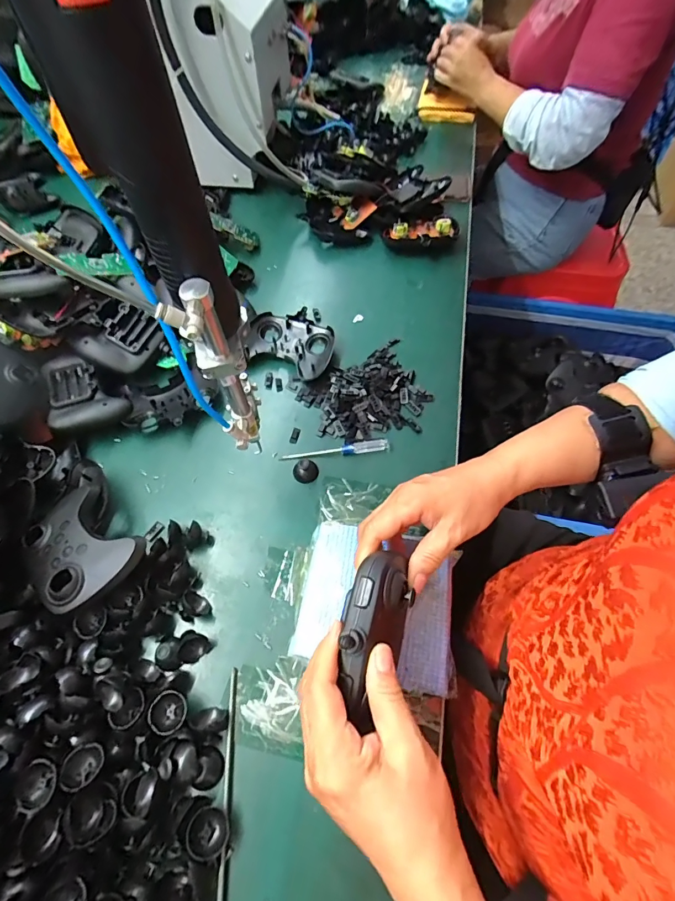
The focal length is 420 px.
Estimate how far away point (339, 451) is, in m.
0.444
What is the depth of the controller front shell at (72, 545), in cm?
39.1
